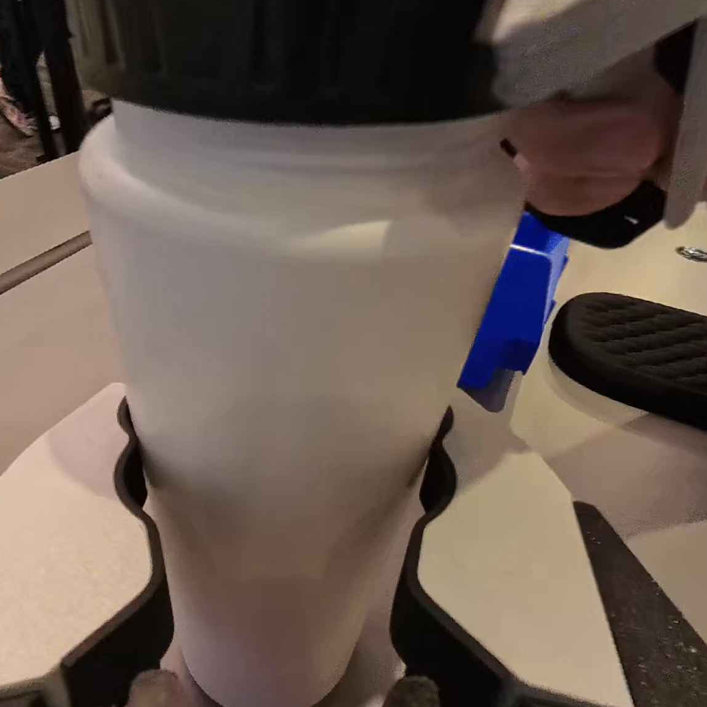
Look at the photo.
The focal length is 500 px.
### the depth at point (496, 542)? Tell me briefly.
The range from the camera to point (496, 542) is 3.2 inches.

### Could you estimate how far point (268, 225) is from the camera? Tell me briefly.
The picture puts point (268, 225) at a depth of 2.4 inches.

### How far away from the viewer does point (451, 194) sit? Use a full sentence.
The distance between the camera and point (451, 194) comes out to 2.6 inches.

